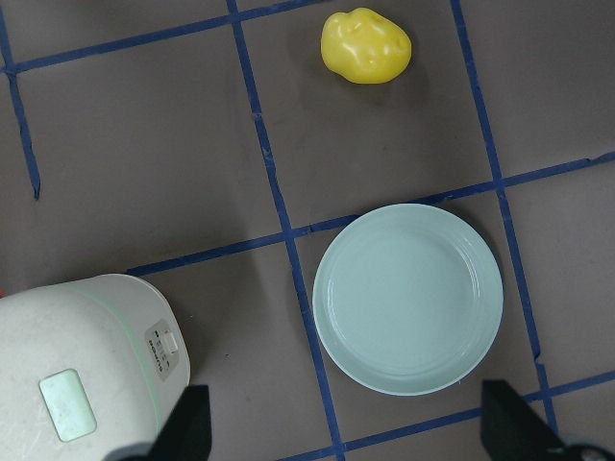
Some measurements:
Query: Determine how far the end effector tips are from the pale green button seen at column 71, row 413. Answer in mm. Return JSON.
Result: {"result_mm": 223}
